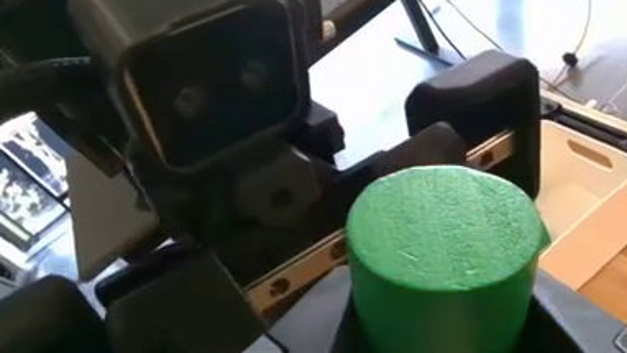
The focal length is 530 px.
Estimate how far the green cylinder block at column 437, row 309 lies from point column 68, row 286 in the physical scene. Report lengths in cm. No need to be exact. 10 cm
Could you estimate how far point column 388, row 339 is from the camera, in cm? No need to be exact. 8 cm
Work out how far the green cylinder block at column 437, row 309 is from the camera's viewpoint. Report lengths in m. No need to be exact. 0.07 m
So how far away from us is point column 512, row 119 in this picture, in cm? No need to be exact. 17 cm
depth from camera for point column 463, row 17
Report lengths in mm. 2792 mm
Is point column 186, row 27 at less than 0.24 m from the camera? yes
